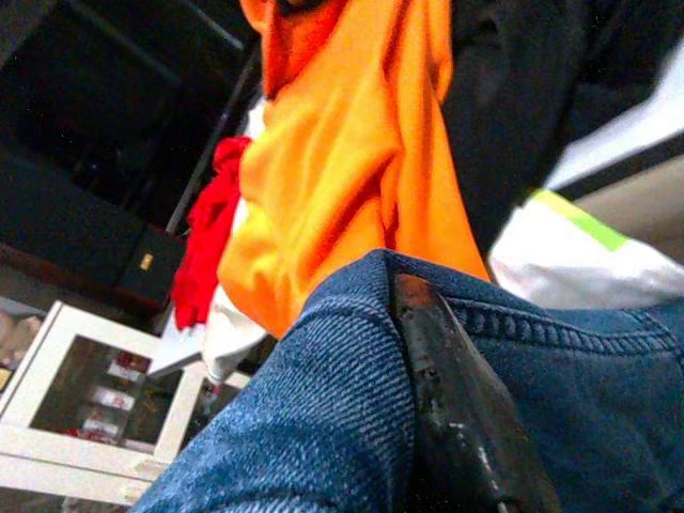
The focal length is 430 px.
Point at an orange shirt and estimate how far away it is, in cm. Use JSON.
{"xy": [347, 175], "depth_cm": 23.4}
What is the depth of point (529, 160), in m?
0.210
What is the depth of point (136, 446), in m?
1.170
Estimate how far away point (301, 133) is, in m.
0.270
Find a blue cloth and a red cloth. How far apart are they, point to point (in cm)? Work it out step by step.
Blue cloth: at (314, 437), depth: about 5.7 cm
Red cloth: at (212, 213), depth: about 65.5 cm
Difference across the image: about 20.8 cm
Depth difference = 65.5 - 5.7 = 59.8 cm
Distance = sqrt(difference across the image^2 + depth difference^2) = sqrt(20.8^2 + 59.8^2) = 63.3 cm
